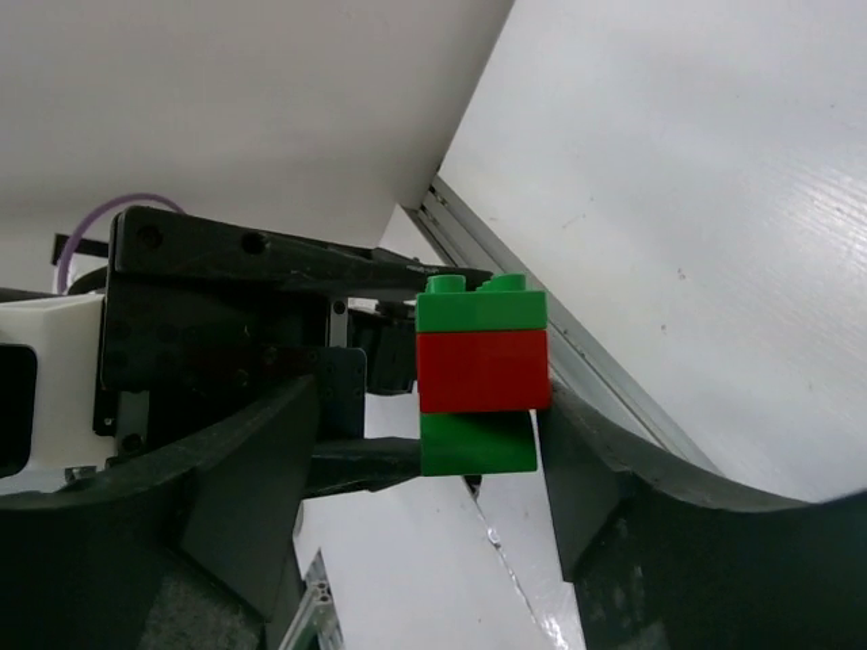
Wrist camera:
depth of the chunkier green square brick located at column 468, row 443
In millimetres, please. Leave out the unit. 129
gripper aperture needed for the chunkier green square brick located at column 468, row 443 (millimetres)? Leave out the unit. 14
Looking at this picture, how long is the joined green-red-green lego located at column 501, row 305 (millimetres)? Leave out the unit. 30
How wide should I open the fingers to get around the joined green-red-green lego located at column 501, row 305 (millimetres)? Leave out the unit. 11
